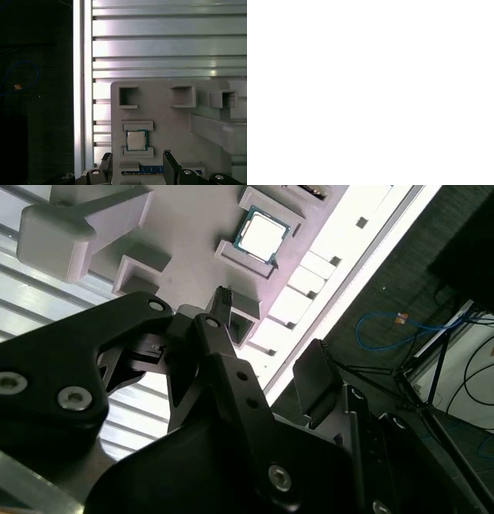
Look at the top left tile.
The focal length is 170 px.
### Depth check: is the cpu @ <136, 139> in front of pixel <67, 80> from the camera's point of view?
Yes.

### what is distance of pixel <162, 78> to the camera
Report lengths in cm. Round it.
31

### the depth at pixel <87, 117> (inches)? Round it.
12

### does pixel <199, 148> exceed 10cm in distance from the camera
Yes.

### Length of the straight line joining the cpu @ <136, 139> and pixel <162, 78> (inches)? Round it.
5

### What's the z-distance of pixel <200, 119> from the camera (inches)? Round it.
10

